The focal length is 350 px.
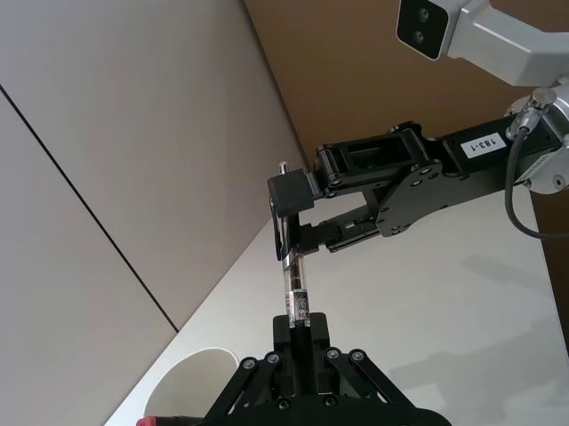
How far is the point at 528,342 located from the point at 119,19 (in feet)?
2.208

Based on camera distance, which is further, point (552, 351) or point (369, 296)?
point (369, 296)

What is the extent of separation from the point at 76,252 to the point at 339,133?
614 millimetres

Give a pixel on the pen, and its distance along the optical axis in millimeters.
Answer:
(295, 293), 169 millimeters

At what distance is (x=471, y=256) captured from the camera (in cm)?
45.1

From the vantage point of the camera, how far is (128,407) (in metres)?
0.451

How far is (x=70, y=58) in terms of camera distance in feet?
1.542

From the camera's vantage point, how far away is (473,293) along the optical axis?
0.396 metres

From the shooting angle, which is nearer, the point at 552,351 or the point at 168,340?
the point at 552,351

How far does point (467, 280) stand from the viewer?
41.6cm

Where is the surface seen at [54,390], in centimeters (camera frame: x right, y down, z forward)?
(-26.8, 21.1, 40.3)

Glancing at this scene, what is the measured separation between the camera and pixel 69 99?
46.2cm

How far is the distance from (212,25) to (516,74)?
0.643 metres

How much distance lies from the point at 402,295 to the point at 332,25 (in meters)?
0.566

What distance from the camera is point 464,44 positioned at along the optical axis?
243 millimetres

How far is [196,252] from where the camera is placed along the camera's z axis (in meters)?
0.610

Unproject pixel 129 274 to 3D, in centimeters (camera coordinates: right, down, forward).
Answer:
(-22.5, 9.5, 50.1)
